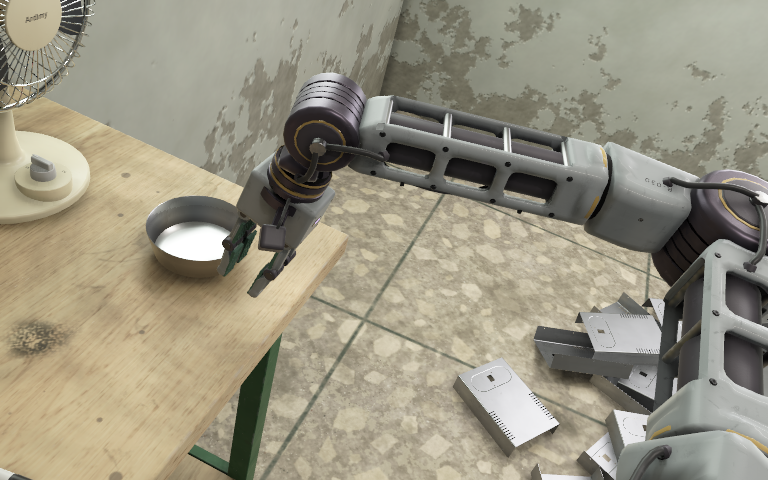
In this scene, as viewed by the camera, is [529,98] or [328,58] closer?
[328,58]

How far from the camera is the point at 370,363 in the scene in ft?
6.450

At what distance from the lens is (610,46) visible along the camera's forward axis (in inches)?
109.76

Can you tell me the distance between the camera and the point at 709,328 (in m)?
0.483

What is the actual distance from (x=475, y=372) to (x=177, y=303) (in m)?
1.330

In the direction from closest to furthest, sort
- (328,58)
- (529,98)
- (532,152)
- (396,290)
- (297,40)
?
(532,152) < (297,40) < (396,290) < (328,58) < (529,98)

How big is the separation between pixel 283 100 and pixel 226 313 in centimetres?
151.9

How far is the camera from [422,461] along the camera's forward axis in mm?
1744

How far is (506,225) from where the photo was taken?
8.942 ft

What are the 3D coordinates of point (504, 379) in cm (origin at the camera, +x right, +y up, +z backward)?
(37.5, -43.4, -196.9)

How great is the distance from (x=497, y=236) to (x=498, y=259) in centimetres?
15.2

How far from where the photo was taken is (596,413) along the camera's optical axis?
202.7 cm

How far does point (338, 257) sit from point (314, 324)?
3.617 ft

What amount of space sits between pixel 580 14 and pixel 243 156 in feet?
5.402

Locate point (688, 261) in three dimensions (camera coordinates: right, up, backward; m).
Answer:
(0.286, -0.020, -0.595)

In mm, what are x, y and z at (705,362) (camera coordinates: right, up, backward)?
(235, -90, -463)

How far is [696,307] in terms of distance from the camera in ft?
1.751

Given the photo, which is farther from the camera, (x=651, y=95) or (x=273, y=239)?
(x=651, y=95)

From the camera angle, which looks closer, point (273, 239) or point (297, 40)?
point (273, 239)

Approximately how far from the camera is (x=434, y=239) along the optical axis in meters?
2.529

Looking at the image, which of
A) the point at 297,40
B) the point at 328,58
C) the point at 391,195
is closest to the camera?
the point at 297,40

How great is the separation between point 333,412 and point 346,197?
3.437 ft

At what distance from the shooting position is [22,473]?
1.948ft
